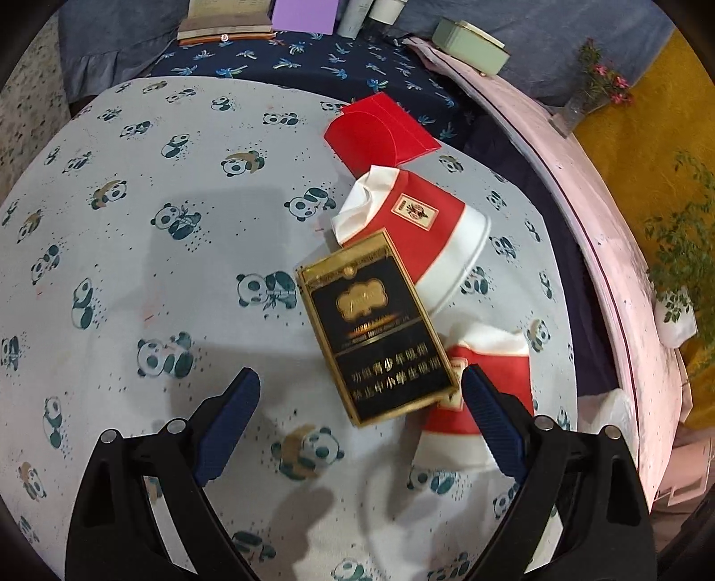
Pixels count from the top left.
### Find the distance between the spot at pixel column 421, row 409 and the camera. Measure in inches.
Along the camera's viewing axis, the spot at pixel column 421, row 409 is 5.9 inches out.

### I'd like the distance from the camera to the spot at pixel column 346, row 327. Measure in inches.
Looking through the camera, the spot at pixel column 346, row 327 is about 5.4 inches away.

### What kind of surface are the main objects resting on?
A table with a panda-patterned cloth

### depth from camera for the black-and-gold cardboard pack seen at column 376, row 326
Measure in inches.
The black-and-gold cardboard pack seen at column 376, row 326 sits 5.3 inches from the camera.

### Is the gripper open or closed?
Open

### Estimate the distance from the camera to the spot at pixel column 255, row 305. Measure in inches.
By my estimate, the spot at pixel column 255, row 305 is 5.7 inches from the camera.

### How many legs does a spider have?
A spider has eight legs.

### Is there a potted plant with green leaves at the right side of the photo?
Yes, there is.

